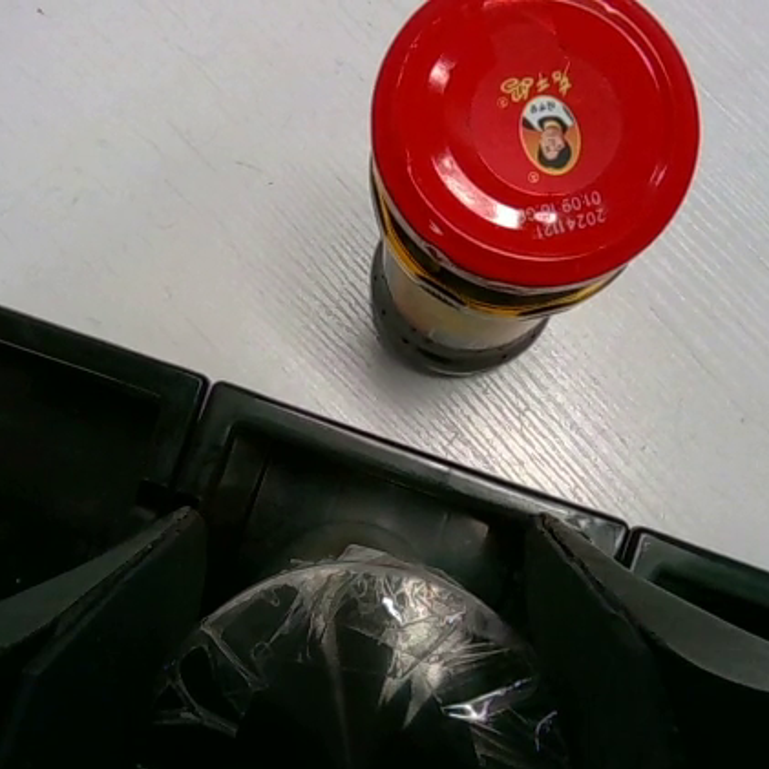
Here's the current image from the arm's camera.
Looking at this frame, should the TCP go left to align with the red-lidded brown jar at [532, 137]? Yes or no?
No.
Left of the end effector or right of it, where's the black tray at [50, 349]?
Left.
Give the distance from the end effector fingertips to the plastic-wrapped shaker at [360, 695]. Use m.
0.05 m.
